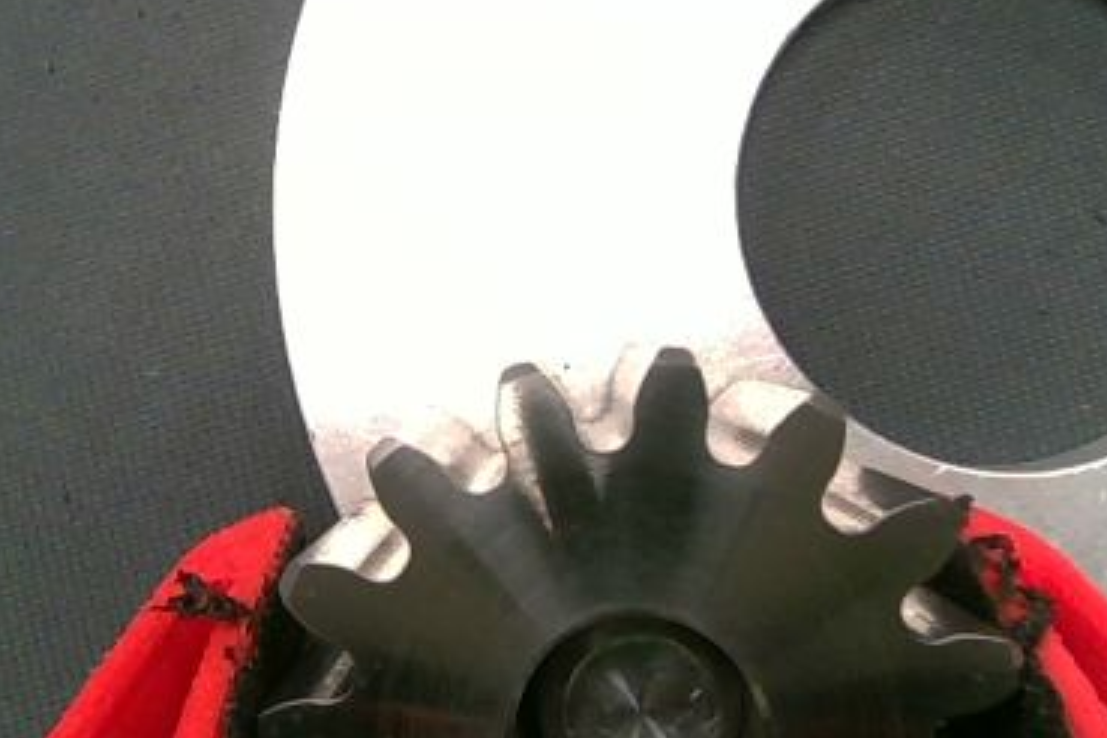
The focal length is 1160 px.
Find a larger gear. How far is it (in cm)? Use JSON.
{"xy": [649, 715], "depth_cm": 7.4}
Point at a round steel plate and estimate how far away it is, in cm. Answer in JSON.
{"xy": [529, 172], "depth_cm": 10.9}
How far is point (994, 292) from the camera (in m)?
0.115
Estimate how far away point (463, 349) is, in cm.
10.7
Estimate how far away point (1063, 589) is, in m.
0.080
